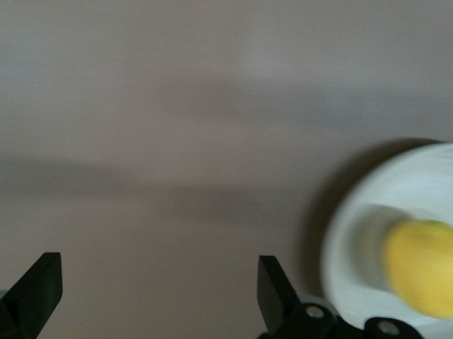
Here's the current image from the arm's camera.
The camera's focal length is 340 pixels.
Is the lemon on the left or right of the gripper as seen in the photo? Right.
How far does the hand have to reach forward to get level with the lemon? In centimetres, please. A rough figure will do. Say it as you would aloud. Eight centimetres.
